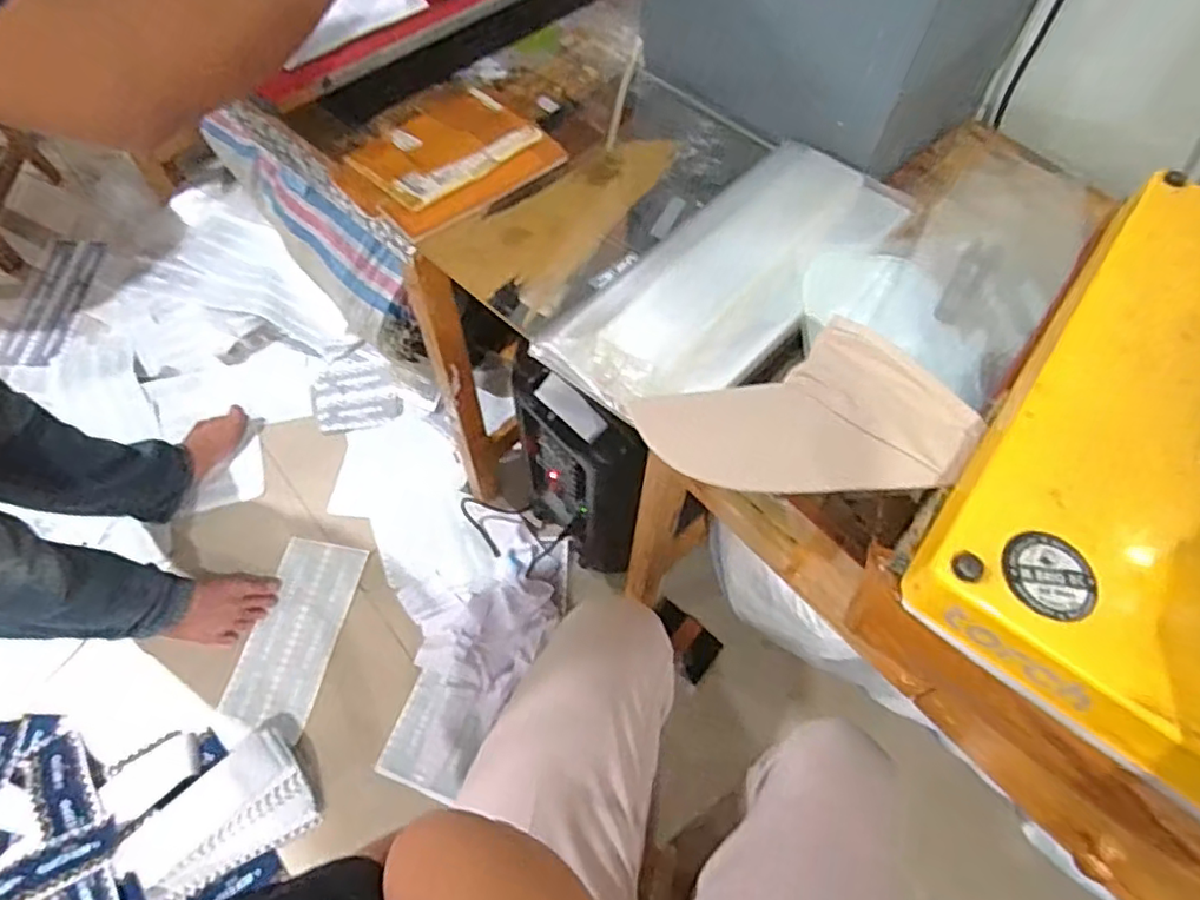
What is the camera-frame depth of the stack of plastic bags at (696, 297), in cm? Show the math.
Edge pixels: (591, 397), (870, 177)
True size across the line of sight ≈ 30.8 cm
Size in the image = sqrt((870 - 591)^2 + (397 - 177)^2) = 355 px
Focal length ≈ 720 px
Distance = focal length * true size / size in the image = 720 * 30.8 / 355 = 62.5 cm
